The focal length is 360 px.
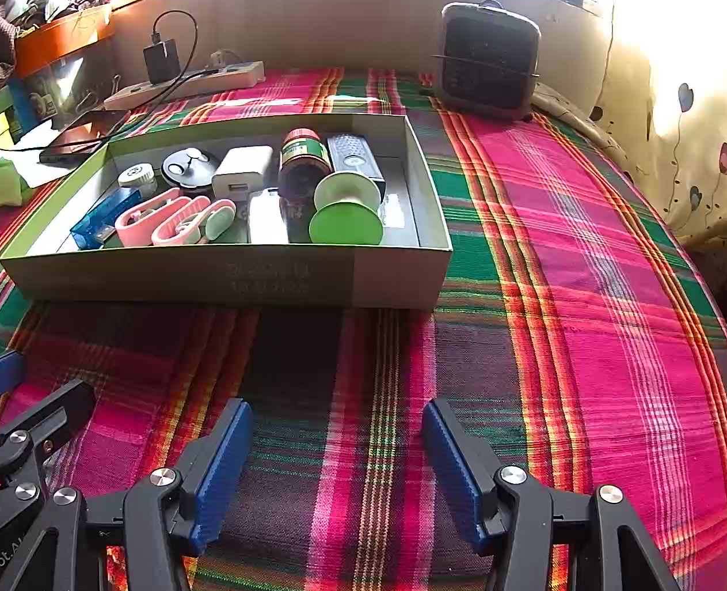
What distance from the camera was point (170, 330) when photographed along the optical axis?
0.141 m

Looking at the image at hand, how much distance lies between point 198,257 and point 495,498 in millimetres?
127

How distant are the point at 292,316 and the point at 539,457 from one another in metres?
0.116

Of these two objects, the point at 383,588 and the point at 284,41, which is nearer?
the point at 383,588

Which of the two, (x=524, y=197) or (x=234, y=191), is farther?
(x=524, y=197)

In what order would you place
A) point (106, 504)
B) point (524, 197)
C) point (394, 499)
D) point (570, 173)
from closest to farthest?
point (106, 504) < point (394, 499) < point (524, 197) < point (570, 173)

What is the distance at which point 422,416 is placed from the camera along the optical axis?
4.83 inches

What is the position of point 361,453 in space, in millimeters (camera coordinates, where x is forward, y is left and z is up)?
(112, 0, -53)

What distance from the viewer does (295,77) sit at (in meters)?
0.429

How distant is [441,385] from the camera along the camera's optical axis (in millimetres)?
131

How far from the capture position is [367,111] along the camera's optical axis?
1.076 ft

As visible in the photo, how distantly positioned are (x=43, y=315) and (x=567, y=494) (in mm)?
248

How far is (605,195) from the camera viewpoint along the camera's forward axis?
257mm

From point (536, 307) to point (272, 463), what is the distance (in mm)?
137

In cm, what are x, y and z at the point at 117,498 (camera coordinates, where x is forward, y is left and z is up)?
(5.9, 5.8, -4.8)

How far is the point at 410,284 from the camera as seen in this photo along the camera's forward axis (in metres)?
0.141

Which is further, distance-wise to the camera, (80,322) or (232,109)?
(232,109)

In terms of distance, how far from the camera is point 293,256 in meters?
0.129

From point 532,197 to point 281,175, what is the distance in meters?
0.176

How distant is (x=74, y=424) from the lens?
96 millimetres

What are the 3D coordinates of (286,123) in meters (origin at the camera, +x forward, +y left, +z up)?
(0.224, 0.051, 0.121)

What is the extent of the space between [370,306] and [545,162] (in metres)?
0.250

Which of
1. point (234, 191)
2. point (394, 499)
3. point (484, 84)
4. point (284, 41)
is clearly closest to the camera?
point (394, 499)
